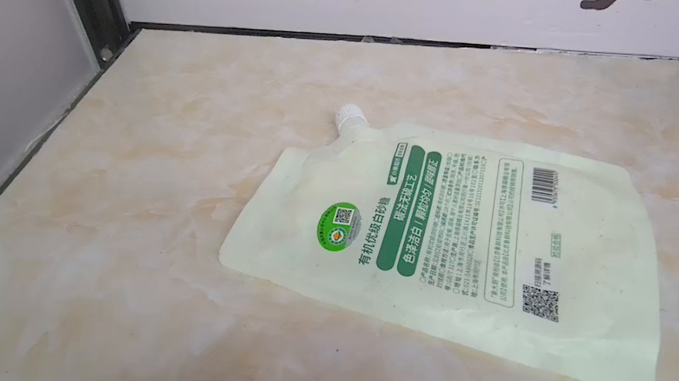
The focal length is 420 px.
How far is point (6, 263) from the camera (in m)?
0.224
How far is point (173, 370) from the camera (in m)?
0.188
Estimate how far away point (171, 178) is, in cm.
26.6
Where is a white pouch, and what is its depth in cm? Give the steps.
Location: (487, 242)
Endpoints: (269, 174), (657, 291)
Span in pixels = √((657 - 269)² + (291 - 174)²) = 405 px
True span ≈ 20.3 cm
Depth = focal length × true span / span in pixels = 420 × 20.3 / 405 = 21.1 cm
